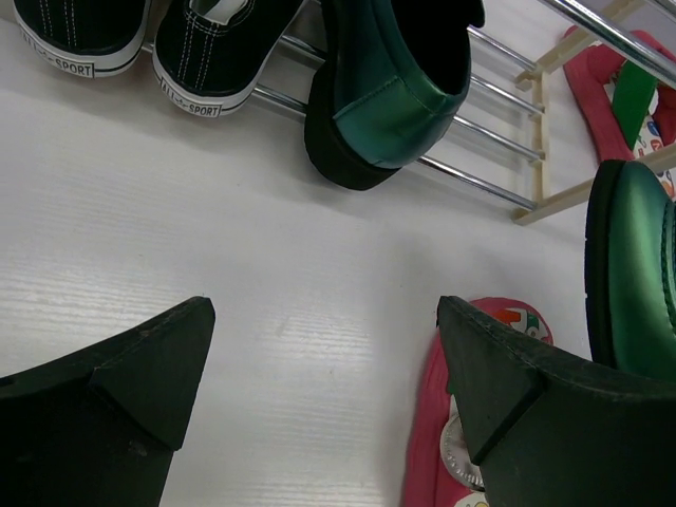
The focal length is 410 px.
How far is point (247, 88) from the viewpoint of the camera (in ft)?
0.86

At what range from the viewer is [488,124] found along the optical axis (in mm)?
434

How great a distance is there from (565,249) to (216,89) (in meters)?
0.39

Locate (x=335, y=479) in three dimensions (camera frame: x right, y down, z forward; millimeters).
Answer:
(-4, 153, 287)

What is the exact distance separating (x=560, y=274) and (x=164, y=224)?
0.38 meters

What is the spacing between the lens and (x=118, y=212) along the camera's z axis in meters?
0.27

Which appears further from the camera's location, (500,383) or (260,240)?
(260,240)

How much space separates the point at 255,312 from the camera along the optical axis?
0.953ft

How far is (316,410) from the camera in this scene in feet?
0.96

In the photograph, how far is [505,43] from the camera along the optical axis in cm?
48.2

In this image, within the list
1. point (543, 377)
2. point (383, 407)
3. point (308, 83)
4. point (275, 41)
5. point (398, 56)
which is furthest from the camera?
point (308, 83)

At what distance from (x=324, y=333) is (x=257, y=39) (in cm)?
20.1

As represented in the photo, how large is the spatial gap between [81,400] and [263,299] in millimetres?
219

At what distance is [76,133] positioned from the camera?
0.879ft

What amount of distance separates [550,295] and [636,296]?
0.21 m

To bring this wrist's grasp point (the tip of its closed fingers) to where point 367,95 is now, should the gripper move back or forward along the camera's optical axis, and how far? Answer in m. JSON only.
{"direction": "forward", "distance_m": 0.097}

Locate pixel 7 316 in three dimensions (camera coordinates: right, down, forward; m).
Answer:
(-0.190, 0.032, 0.233)

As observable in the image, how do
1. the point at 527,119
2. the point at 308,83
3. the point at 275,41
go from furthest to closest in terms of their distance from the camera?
the point at 527,119 > the point at 308,83 > the point at 275,41

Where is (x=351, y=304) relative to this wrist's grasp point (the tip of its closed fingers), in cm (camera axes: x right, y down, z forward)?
(1.4, 1.9, 17.3)

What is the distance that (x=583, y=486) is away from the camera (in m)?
0.07

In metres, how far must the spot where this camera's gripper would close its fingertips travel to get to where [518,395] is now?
0.08

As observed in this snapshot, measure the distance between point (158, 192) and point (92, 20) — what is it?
0.10m

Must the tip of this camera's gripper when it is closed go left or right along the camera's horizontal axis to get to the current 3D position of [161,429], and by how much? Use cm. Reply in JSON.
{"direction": "left", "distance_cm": 4.2}

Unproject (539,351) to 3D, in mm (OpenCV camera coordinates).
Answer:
(44, 21, 92)

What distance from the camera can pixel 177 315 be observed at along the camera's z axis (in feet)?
0.40

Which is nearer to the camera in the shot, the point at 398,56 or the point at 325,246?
the point at 398,56

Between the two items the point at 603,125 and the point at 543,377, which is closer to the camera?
the point at 543,377
